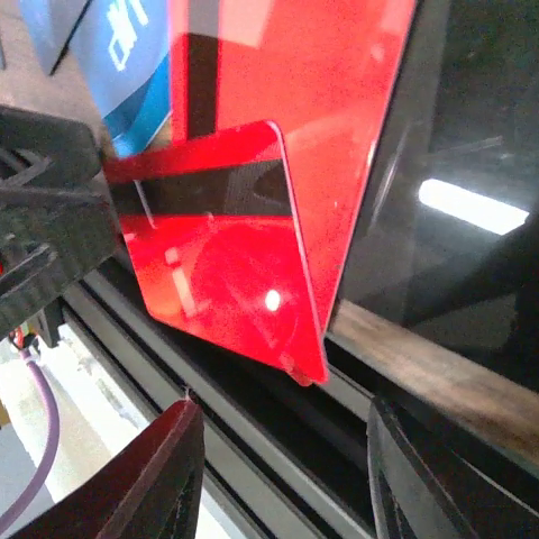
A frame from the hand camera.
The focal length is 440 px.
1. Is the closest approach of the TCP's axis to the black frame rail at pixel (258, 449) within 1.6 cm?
No.
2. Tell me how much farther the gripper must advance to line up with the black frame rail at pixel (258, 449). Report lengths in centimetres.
2
